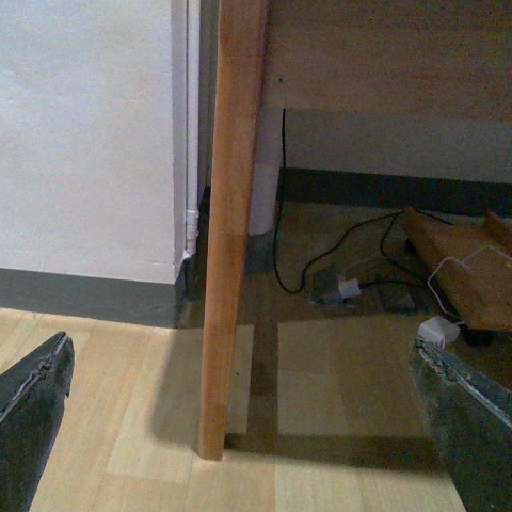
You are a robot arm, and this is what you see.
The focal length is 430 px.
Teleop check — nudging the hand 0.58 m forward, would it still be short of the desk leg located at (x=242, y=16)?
No
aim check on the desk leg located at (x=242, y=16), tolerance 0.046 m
No
